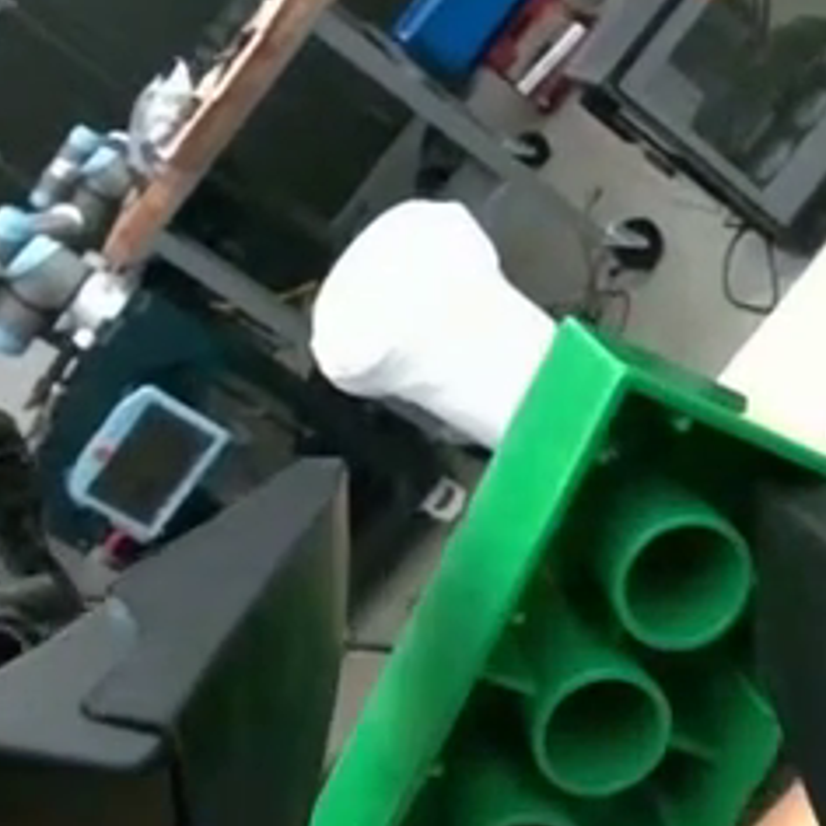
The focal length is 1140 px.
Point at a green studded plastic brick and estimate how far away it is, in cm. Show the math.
Position in the image: (554, 764)
Edges: (421, 606), (759, 784)
Span in pixels = sqrt((759 - 421)^2 + (784 - 606)^2) = 382 px
Actual span: about 3.4 cm
Depth = focal length * actual span / span in pixels = 1140 * 3.4 / 382 = 10.1 cm
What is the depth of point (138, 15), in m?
3.882
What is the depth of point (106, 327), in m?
2.358
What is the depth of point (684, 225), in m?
2.525
